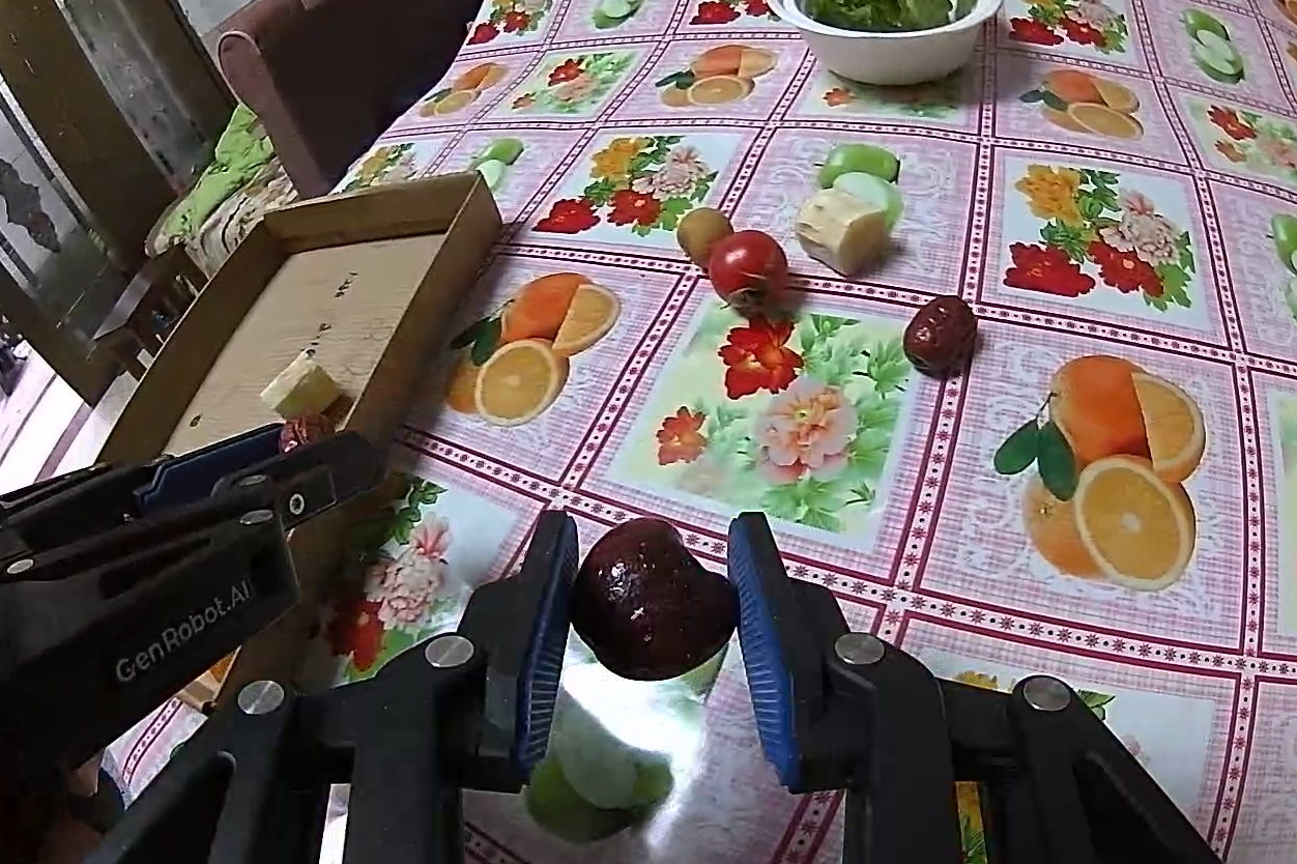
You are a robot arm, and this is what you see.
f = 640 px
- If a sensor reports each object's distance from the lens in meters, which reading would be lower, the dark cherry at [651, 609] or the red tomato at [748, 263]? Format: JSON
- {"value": "the dark cherry"}
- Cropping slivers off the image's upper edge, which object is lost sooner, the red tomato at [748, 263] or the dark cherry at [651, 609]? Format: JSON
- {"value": "the red tomato"}
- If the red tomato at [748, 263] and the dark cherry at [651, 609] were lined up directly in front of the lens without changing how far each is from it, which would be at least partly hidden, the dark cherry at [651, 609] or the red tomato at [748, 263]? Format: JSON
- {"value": "the red tomato"}
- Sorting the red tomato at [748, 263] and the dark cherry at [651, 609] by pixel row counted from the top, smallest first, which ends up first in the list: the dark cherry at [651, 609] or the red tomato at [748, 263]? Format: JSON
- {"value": "the red tomato"}
